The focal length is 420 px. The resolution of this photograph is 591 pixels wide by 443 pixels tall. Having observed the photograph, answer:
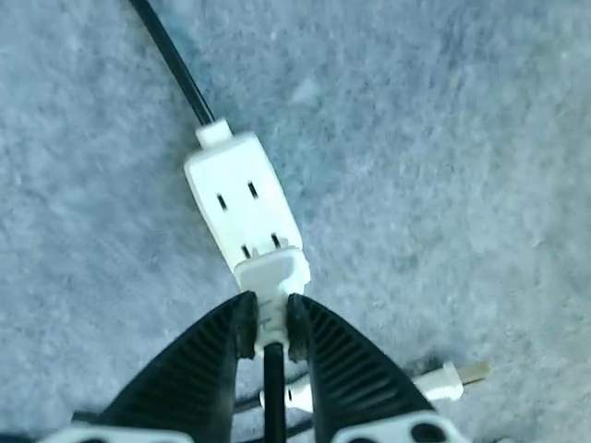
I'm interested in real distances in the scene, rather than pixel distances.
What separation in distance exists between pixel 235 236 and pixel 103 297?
69 millimetres

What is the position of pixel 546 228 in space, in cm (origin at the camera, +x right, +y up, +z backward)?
(10.9, -0.3, -18.9)

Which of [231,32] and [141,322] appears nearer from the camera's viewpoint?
[231,32]

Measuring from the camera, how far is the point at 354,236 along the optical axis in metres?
0.179

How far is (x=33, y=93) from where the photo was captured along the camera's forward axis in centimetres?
14.6

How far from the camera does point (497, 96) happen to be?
6.51 inches

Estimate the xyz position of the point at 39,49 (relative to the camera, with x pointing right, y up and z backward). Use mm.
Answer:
(-90, 59, -141)

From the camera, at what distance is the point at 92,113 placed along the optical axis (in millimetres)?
150

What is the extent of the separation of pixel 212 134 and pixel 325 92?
4.5 centimetres

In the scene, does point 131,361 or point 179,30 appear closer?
point 179,30

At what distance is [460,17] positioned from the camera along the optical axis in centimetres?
15.3

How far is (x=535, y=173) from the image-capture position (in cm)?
17.9

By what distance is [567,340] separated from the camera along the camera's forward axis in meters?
0.214

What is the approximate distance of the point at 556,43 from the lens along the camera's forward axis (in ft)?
0.528

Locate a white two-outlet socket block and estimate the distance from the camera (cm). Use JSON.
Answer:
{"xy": [238, 196], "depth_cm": 14.7}

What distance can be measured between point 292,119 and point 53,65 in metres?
0.085

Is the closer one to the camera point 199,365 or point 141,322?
point 199,365

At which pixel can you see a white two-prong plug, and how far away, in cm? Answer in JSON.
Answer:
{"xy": [274, 269], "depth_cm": 13.7}

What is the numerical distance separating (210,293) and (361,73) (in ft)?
0.357
